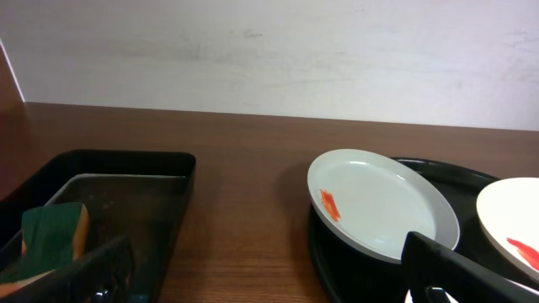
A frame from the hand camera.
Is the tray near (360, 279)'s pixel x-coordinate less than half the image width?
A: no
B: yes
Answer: A
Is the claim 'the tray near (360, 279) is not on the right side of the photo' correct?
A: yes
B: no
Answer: B
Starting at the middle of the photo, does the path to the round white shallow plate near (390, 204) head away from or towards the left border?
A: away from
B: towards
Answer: A
